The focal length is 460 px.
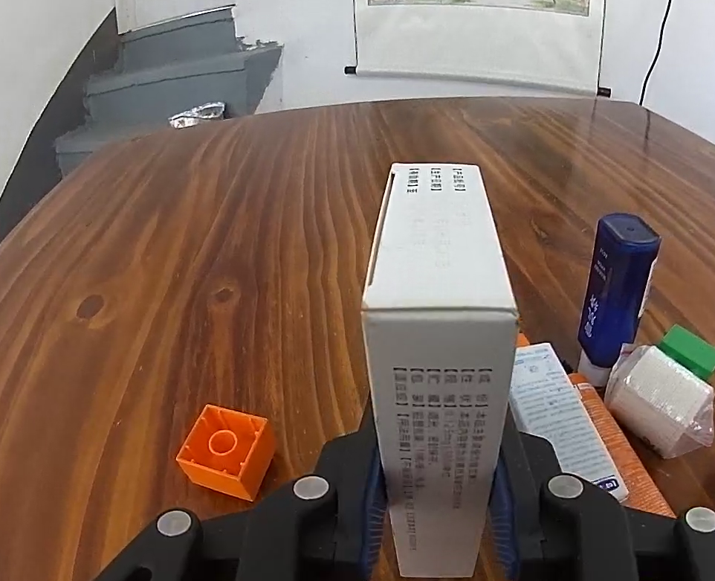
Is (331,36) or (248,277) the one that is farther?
(331,36)

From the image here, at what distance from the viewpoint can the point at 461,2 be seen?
107.5cm

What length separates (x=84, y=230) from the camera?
404 millimetres

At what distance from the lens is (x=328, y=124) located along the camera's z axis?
59.3cm

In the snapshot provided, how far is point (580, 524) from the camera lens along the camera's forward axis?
0.201 feet

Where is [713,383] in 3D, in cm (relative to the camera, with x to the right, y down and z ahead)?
(19.0, 5.3, 18.9)

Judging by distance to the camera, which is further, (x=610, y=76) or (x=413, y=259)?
(x=610, y=76)

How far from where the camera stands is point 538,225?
0.34 metres

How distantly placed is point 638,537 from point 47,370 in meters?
0.31

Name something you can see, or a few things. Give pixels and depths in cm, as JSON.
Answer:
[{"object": "glossy dark-blue bottle", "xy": [615, 300], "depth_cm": 16.8}, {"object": "orange toy brick", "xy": [226, 452], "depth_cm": 18.1}, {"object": "tall medicine box", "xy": [436, 374], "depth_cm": 6.9}, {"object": "wooden table", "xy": [157, 292], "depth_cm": 30.5}, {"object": "green brick", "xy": [693, 352], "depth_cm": 17.1}, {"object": "smaller white carton", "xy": [563, 419], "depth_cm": 14.0}]

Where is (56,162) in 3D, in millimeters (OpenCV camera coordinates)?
(-1274, -505, 1541)

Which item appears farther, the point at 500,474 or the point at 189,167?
the point at 189,167

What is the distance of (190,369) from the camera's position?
242mm

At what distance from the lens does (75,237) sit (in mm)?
395

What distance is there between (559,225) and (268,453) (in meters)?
0.28

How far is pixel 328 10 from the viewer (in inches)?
48.87

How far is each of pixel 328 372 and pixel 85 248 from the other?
29.2 cm

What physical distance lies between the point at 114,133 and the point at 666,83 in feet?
5.96
